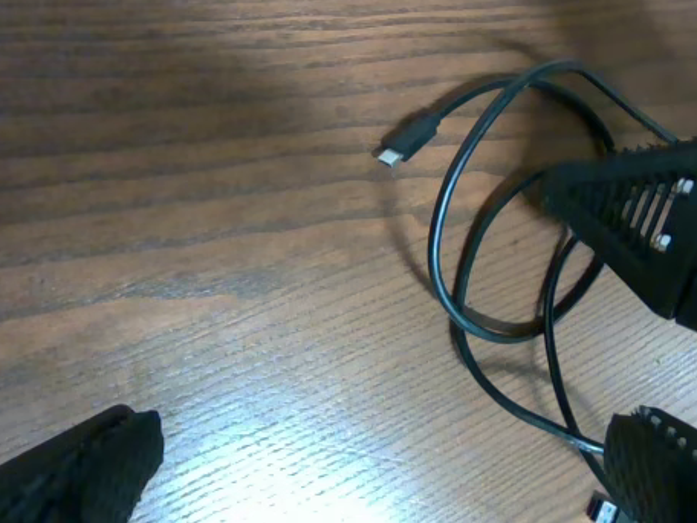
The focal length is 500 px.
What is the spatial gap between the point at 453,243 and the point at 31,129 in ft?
0.516

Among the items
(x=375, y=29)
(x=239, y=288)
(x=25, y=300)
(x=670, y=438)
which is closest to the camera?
(x=670, y=438)

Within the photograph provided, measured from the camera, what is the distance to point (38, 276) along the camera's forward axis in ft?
0.522

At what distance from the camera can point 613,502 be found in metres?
0.246

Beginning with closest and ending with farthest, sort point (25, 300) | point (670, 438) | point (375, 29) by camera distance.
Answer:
1. point (670, 438)
2. point (25, 300)
3. point (375, 29)

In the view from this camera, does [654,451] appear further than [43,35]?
No

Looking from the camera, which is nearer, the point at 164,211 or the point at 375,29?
the point at 164,211

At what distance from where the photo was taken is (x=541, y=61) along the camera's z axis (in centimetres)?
23.7

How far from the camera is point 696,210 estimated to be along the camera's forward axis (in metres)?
0.159

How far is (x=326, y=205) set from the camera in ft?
0.637

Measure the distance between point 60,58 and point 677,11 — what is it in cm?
32.2

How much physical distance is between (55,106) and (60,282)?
0.055 meters

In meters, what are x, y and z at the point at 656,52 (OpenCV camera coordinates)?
(0.178, -0.121, 0.271)

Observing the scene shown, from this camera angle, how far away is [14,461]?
0.074 metres

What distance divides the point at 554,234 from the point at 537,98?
6.7cm

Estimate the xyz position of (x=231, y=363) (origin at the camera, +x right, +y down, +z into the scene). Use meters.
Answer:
(-0.041, 0.036, 0.180)

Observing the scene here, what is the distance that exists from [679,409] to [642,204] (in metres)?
0.155

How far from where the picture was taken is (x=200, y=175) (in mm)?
177

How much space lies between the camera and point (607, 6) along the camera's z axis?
0.257 meters

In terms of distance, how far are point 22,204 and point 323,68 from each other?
0.370 feet

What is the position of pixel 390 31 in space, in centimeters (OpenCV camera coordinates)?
(1.8, -9.6, 20.7)

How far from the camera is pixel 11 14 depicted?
15.8 centimetres

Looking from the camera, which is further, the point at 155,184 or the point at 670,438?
the point at 155,184
